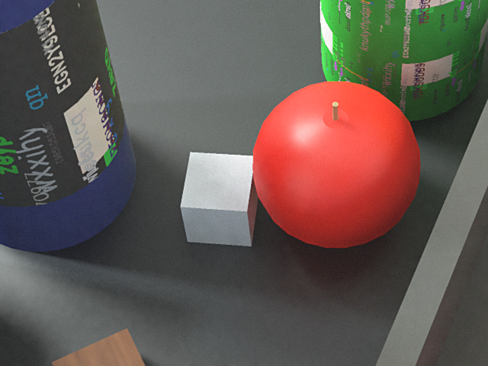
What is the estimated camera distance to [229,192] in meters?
0.567

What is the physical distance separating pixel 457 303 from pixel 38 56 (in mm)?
213

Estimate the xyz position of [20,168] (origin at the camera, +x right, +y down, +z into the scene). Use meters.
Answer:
(-0.097, -0.006, 0.535)

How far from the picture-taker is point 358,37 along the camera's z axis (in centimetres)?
57.3

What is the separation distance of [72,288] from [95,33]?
0.429ft

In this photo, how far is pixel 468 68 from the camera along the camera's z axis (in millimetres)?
598

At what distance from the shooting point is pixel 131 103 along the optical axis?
639 millimetres

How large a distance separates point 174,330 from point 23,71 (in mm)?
147

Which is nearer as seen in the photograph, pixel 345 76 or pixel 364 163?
pixel 364 163

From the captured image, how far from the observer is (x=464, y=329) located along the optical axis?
55.0 cm

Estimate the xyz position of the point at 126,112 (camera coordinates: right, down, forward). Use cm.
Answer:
(-6.1, -3.7, 63.6)

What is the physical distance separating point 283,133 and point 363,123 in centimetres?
3.5

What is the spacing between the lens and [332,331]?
55.8 centimetres

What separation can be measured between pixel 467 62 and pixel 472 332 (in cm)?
13.3

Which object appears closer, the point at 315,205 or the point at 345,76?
the point at 315,205

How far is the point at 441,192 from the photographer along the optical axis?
0.595 meters

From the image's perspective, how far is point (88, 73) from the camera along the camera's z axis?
518 millimetres

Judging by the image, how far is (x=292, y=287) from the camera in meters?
0.572

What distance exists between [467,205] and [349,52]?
118 mm

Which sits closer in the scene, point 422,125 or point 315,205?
point 315,205

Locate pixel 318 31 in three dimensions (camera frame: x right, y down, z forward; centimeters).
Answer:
(4.0, -8.1, 65.8)
